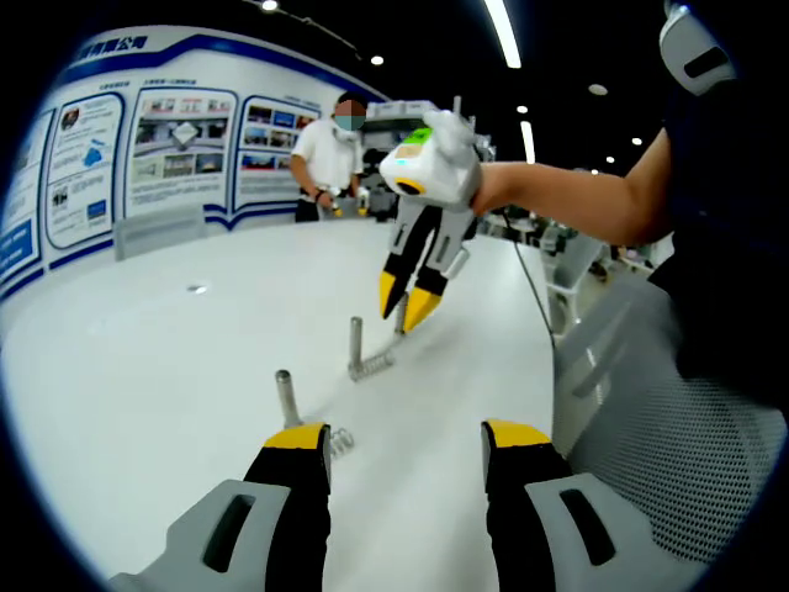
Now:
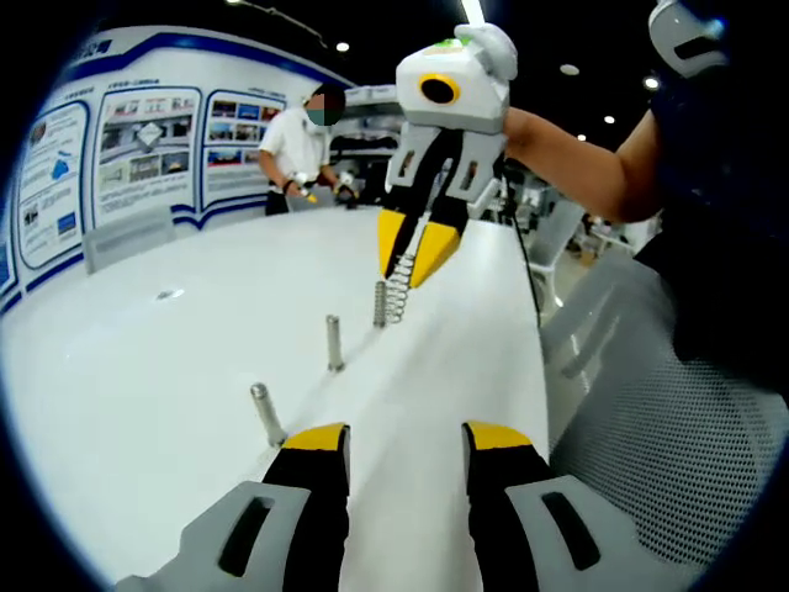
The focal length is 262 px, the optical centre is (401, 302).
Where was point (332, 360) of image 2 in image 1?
[353, 358]
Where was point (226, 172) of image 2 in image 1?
[259, 176]
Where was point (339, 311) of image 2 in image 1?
[363, 314]
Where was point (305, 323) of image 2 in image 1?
[330, 323]
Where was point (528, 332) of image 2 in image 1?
[542, 350]
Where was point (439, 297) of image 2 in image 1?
[460, 311]
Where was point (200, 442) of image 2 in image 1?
[217, 419]
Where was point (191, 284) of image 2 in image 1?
[221, 278]
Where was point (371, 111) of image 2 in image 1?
[404, 126]
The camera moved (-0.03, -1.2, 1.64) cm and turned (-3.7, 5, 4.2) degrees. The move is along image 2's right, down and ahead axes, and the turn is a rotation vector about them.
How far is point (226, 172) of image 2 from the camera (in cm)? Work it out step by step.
In image 1: (259, 176)
Lens distortion: too large to triangulate
Estimated depth ≈ 166.5 cm
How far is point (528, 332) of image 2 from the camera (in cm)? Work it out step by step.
In image 1: (542, 350)
Lens distortion: too large to triangulate
Estimated depth ≈ 34.8 cm
